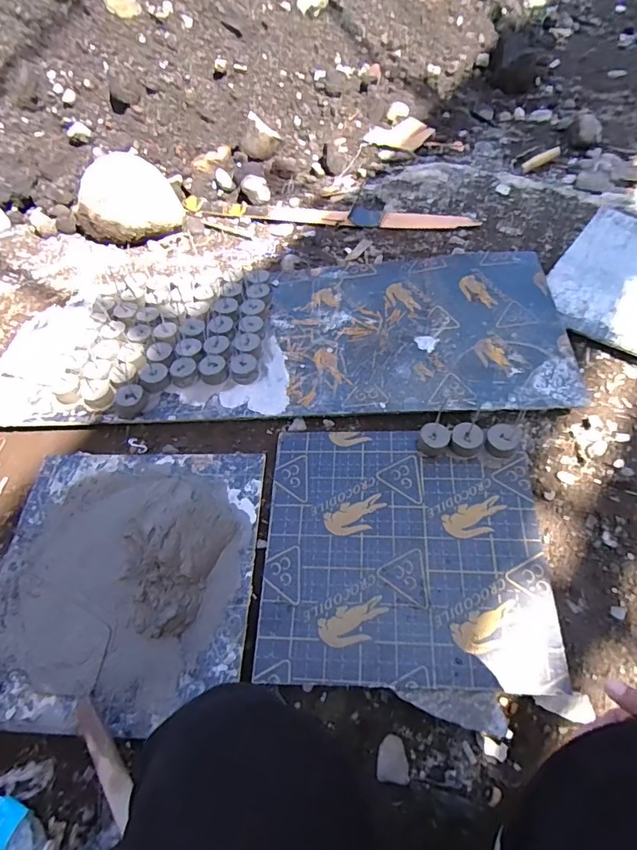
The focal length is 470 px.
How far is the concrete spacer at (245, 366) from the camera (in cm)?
95.5
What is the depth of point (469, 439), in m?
0.812
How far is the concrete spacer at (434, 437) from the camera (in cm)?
83.9
